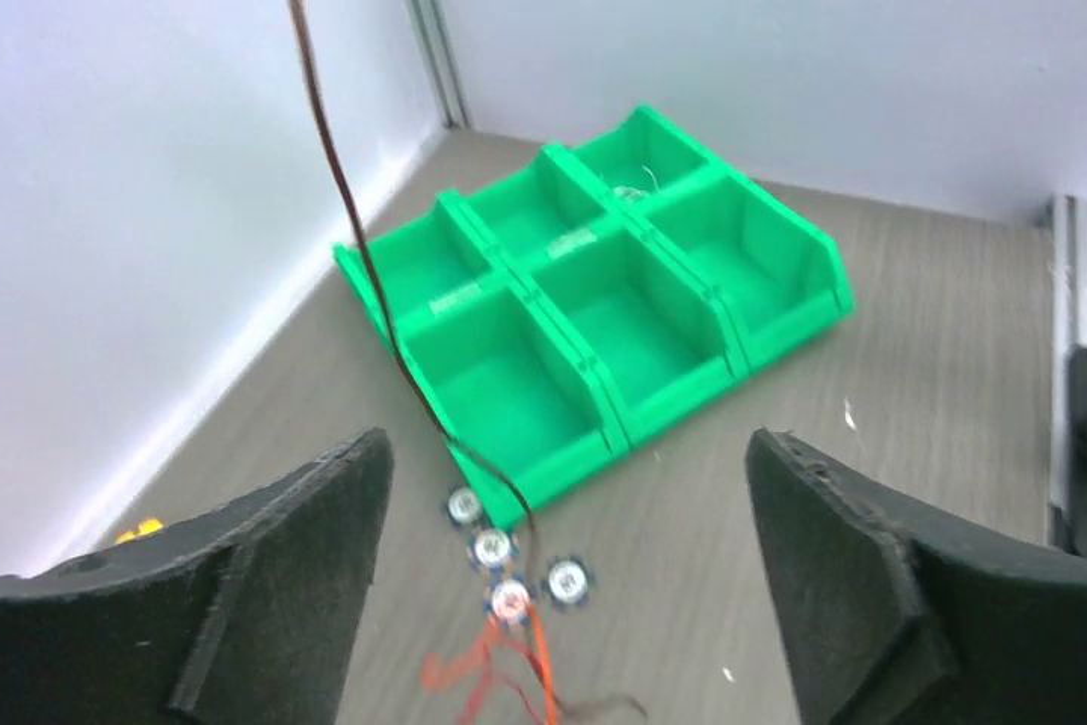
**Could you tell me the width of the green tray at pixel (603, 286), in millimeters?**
363

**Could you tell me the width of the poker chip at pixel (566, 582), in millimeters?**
36

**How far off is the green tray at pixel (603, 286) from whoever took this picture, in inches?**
25.1

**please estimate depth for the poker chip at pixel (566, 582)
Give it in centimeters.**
48.3

